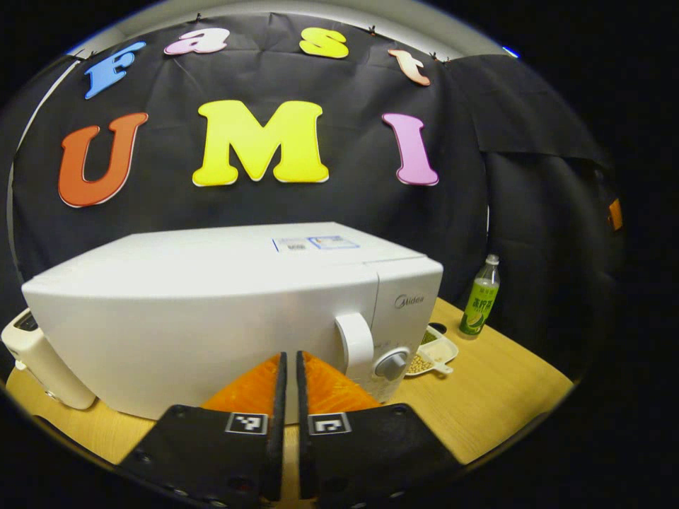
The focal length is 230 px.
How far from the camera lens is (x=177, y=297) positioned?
105mm

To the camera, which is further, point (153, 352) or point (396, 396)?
point (396, 396)

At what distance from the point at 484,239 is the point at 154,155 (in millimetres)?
1043

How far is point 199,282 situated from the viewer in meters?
0.118

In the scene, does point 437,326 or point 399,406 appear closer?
point 399,406

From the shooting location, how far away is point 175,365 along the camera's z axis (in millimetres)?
112

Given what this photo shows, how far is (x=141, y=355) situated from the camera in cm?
10.0

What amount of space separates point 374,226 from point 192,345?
582mm

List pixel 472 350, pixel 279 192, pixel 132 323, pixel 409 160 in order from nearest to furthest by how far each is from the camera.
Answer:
pixel 132 323 < pixel 472 350 < pixel 279 192 < pixel 409 160

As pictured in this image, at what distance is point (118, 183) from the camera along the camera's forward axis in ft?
1.021

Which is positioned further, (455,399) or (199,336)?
(455,399)

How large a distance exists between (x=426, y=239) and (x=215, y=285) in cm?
67.9

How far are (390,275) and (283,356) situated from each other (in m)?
0.096

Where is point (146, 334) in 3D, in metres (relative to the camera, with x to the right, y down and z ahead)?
(-0.124, 0.061, 0.099)

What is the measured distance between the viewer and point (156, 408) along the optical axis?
112 millimetres

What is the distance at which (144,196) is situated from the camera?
36.0cm

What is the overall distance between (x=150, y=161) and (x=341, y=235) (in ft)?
1.624

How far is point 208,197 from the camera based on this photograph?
44.5 cm

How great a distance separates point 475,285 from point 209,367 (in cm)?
46.0

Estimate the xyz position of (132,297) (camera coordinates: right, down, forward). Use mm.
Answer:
(-123, 30, 92)

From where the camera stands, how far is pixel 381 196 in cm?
63.2

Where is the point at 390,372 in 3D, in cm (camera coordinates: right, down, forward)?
(5.4, 12.7, 18.8)

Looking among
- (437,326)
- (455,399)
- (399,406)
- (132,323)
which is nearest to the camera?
(399,406)
